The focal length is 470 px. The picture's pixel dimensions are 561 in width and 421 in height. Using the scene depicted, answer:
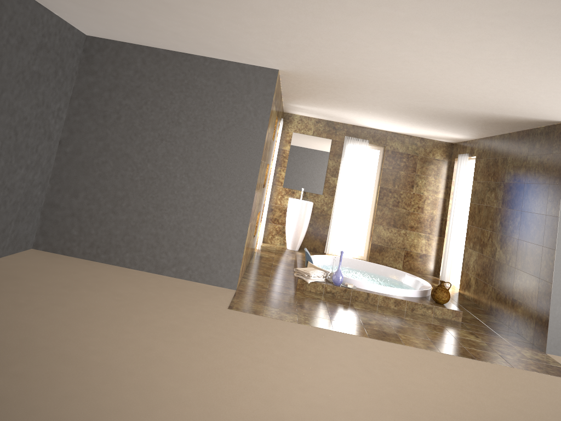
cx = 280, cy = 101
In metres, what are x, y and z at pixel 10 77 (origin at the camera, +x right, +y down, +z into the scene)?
(-2.48, -0.22, 4.35)

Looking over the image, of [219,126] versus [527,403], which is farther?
[219,126]

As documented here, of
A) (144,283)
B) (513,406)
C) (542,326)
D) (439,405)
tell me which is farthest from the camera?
(542,326)

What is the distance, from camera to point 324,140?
9196 mm

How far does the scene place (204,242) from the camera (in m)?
5.25

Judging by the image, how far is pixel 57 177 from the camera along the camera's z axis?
17.7ft

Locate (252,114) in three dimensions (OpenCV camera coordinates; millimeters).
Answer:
(-325, 147, 5453)

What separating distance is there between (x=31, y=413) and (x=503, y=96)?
4524 millimetres

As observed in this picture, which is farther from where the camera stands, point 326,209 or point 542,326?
point 326,209

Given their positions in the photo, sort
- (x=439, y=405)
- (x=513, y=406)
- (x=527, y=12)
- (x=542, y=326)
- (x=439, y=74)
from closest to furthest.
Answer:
1. (x=527, y=12)
2. (x=439, y=405)
3. (x=513, y=406)
4. (x=439, y=74)
5. (x=542, y=326)

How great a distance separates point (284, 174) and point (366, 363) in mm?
5448

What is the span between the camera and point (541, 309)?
5221 mm

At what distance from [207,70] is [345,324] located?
10.1 ft

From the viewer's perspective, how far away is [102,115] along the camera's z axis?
5488 millimetres

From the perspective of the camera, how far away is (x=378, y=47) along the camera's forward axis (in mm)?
3934

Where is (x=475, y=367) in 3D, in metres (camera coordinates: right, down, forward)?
(1.71, 2.32, 4.13)

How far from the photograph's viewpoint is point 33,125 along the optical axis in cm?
486

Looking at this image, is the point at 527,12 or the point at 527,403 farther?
the point at 527,403

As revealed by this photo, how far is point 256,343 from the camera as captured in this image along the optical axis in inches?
146

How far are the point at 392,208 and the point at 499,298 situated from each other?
2924 millimetres

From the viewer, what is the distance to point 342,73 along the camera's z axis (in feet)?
16.8

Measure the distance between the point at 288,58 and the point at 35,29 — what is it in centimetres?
249

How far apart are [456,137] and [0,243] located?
695 centimetres
